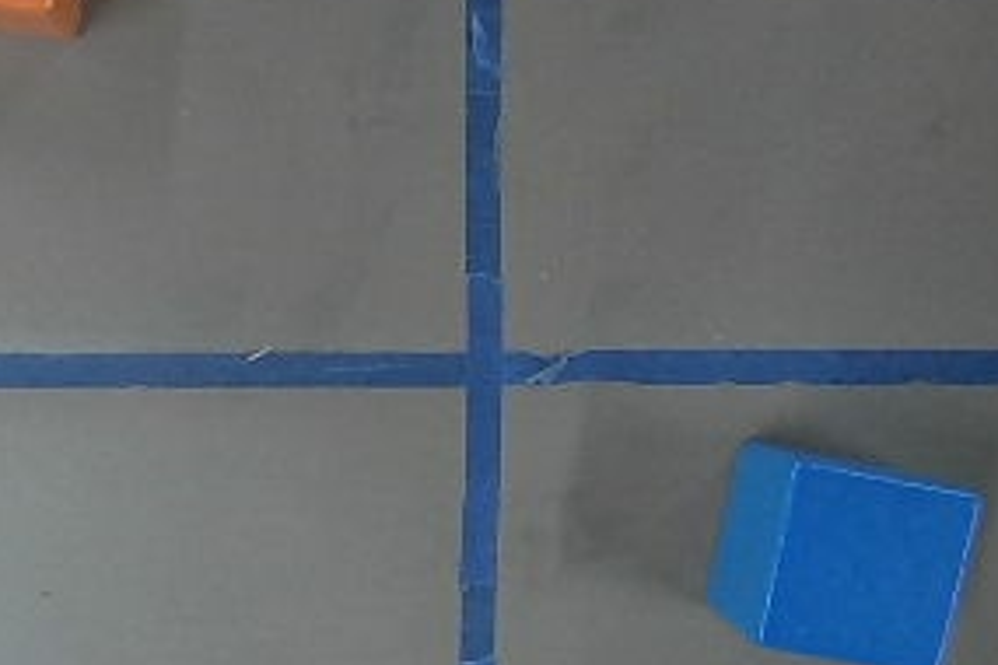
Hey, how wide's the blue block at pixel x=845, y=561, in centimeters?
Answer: 6
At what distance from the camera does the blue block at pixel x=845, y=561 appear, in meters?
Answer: 0.41
